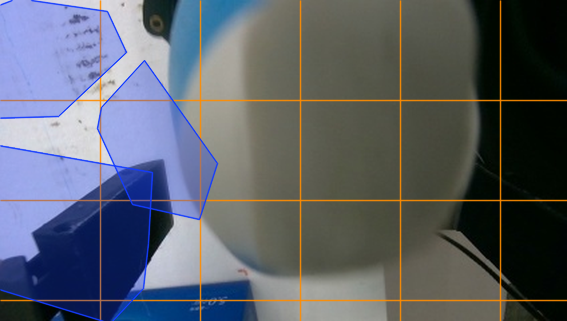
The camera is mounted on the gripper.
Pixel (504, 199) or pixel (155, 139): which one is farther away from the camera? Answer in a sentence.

The more distant is pixel (155, 139).

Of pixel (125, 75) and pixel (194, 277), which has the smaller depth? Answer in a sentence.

Pixel (125, 75) is in front.

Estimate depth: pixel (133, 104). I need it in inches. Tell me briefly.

Close to 10.2 in.

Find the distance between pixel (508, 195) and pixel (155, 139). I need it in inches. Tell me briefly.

Roughly 10.4 in.

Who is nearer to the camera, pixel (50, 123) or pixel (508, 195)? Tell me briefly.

Pixel (508, 195), it seems.

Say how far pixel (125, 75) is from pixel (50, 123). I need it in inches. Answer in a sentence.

That's roughly 3.4 in.

